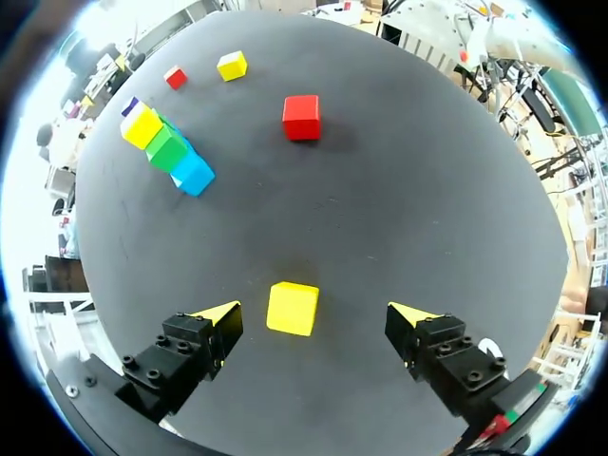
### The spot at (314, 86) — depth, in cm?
18.1 cm

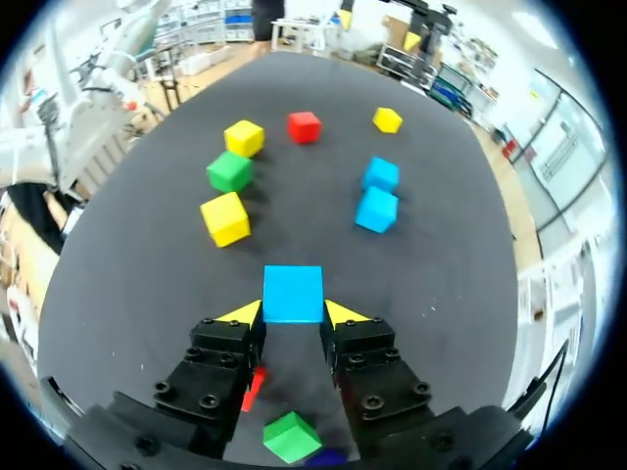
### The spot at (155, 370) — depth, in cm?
10.9 cm

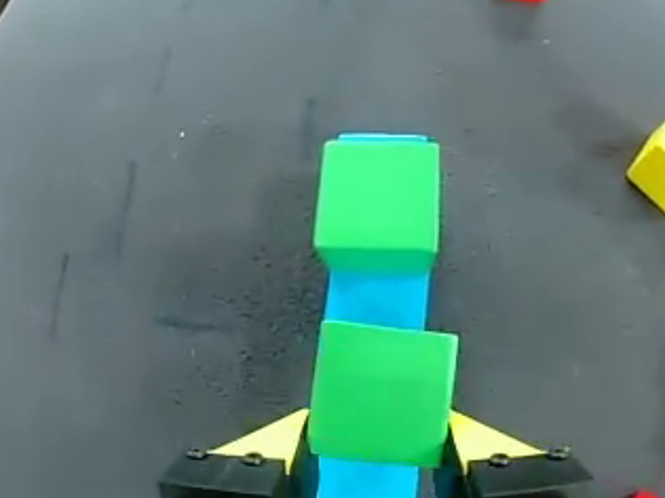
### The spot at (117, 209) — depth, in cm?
19.0 cm

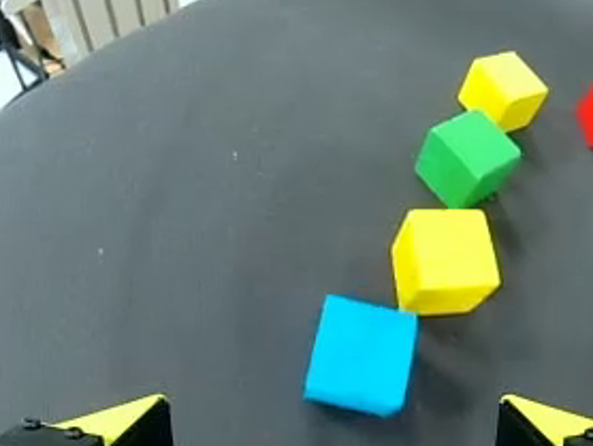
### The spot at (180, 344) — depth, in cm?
15.9 cm

